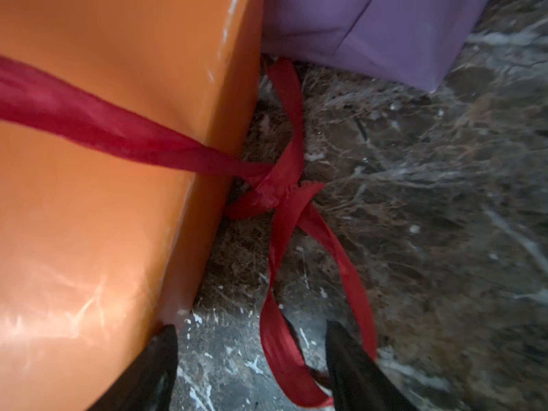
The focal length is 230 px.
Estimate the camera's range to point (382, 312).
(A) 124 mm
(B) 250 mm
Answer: A
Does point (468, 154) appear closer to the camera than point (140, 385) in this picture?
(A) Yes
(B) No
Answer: B
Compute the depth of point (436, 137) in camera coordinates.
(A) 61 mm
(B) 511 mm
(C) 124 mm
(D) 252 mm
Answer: C
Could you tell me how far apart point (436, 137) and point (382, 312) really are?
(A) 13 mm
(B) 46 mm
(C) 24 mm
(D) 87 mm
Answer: D
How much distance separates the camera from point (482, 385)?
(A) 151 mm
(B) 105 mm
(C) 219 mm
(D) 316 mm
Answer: B
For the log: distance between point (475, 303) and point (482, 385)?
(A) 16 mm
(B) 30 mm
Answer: B
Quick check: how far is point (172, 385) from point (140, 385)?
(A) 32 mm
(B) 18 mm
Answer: A
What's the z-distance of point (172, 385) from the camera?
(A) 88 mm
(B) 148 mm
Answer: A
